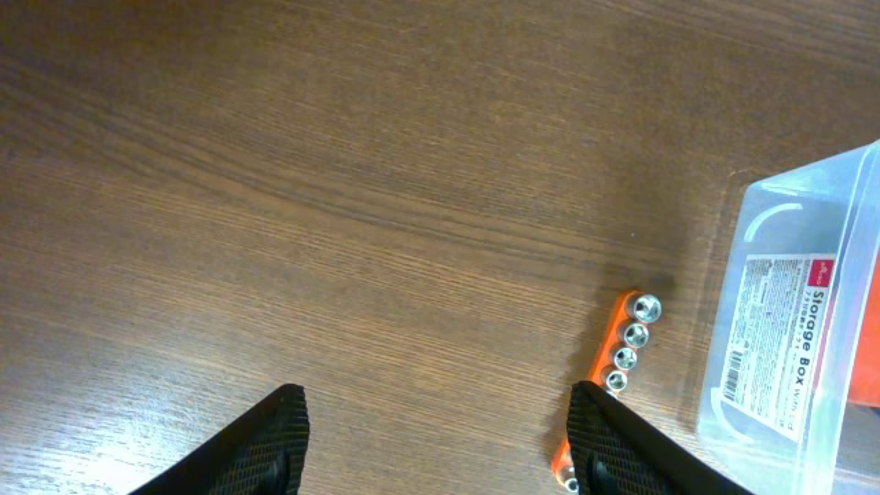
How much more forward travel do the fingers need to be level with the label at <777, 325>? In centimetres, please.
Something like 12.3 centimetres.
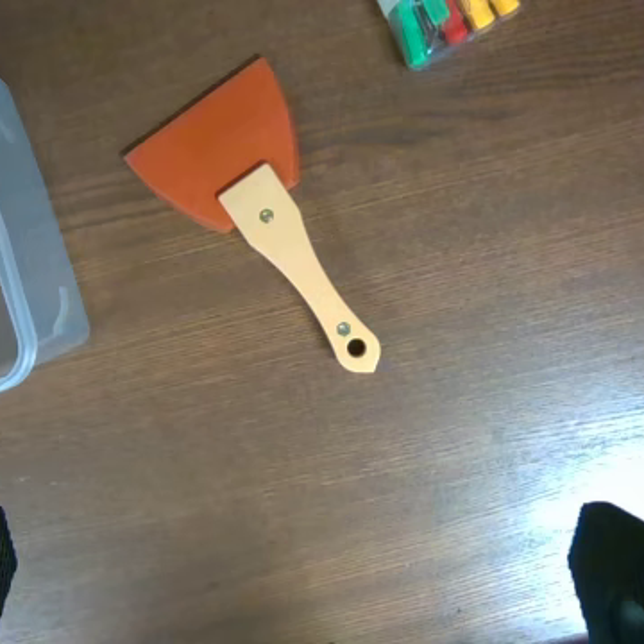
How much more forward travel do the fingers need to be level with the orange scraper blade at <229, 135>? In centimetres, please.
Something like 27.0 centimetres.
